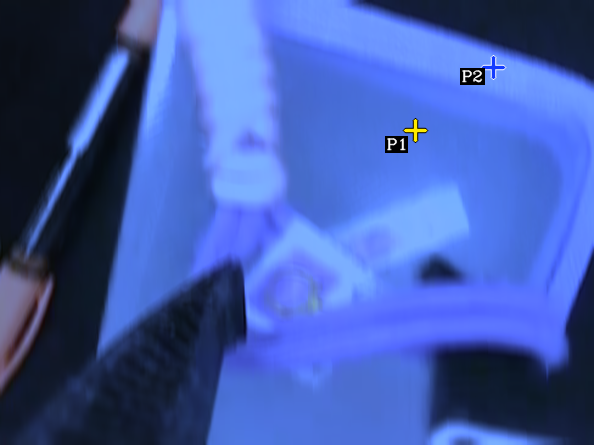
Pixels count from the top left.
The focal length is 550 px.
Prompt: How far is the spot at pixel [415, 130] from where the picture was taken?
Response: 16.6 centimetres

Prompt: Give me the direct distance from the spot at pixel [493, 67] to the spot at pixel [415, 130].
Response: 3.0 centimetres

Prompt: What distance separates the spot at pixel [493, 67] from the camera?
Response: 16.4 centimetres

